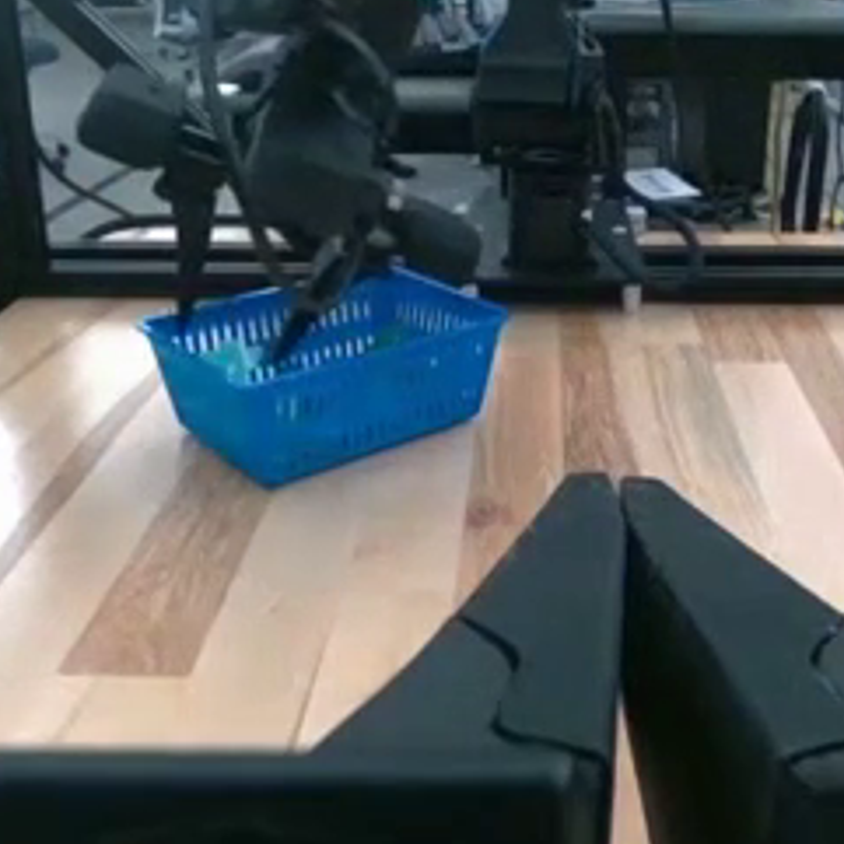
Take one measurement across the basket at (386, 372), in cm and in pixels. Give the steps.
Real size ≈ 15.7 cm
Edge pixels: (177, 411), (499, 325)
Size in the image = √((499 − 177)² + (411 − 325)²) = 333 px
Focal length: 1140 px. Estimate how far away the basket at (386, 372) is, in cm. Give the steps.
Depth = focal length × real size ÷ size in the image = 1140 × 15.7 ÷ 333 = 53.7 cm
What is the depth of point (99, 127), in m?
0.490
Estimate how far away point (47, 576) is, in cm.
44.4
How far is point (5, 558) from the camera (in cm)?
45.8
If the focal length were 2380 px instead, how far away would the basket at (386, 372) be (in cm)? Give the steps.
Depth = focal length × real size ÷ size in the image = 2380 × 15.7 ÷ 333 = 112.2 cm
